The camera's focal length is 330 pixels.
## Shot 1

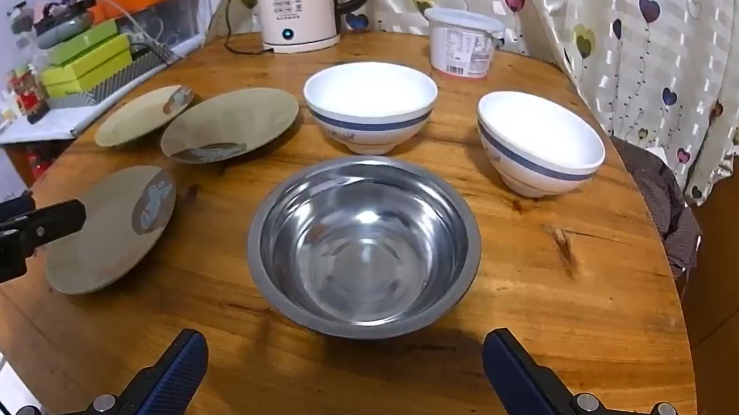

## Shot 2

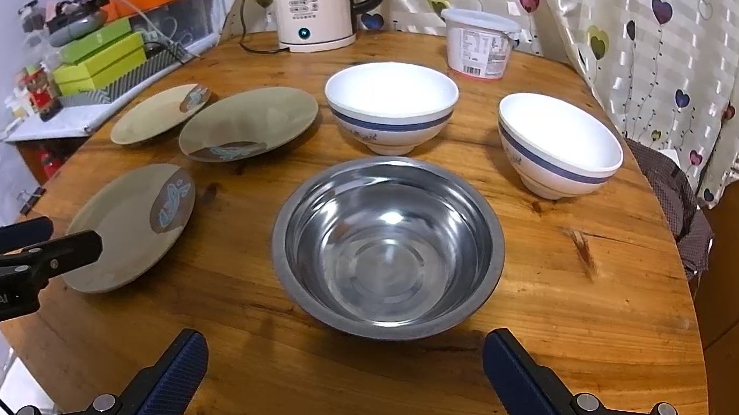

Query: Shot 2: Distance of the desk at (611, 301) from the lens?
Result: It's 17.3 centimeters away.
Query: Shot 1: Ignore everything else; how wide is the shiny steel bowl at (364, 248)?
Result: Best guess: 12.7 centimeters.
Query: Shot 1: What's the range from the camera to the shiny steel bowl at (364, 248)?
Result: Close to 21.5 centimeters.
